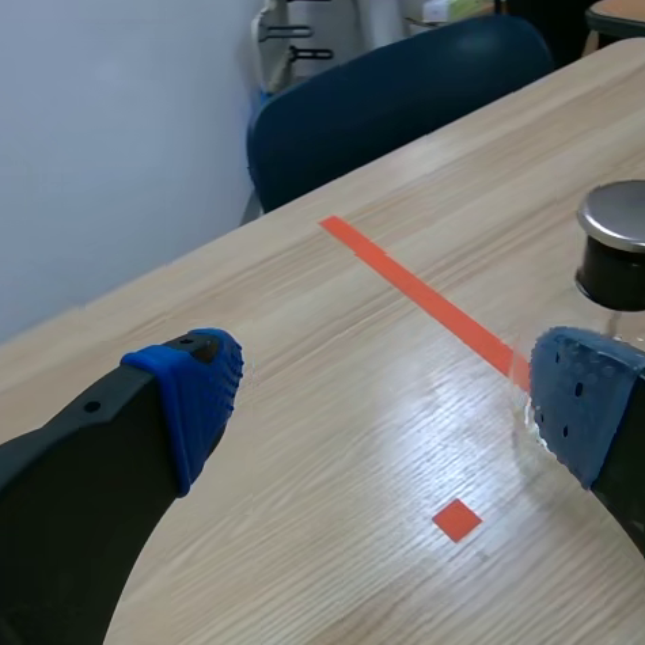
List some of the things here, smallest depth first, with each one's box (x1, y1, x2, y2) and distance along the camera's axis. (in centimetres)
red tape square: [433, 498, 482, 543]; 29.8 cm
red tape strip: [320, 216, 512, 376]; 37.8 cm
dark blue chair: [247, 15, 553, 212]; 61.7 cm

